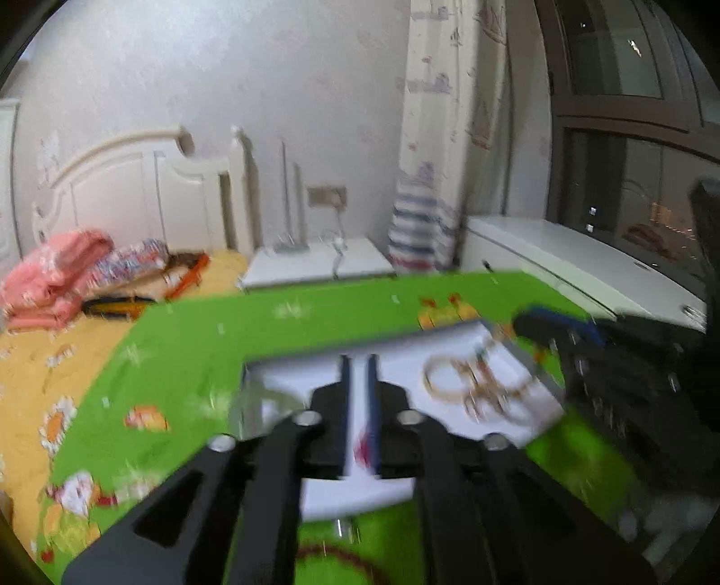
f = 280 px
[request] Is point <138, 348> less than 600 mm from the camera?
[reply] Yep.
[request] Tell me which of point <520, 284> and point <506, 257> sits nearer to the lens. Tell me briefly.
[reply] Point <520, 284> is nearer the lens.
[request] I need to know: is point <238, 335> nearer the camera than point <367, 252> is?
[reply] Yep.
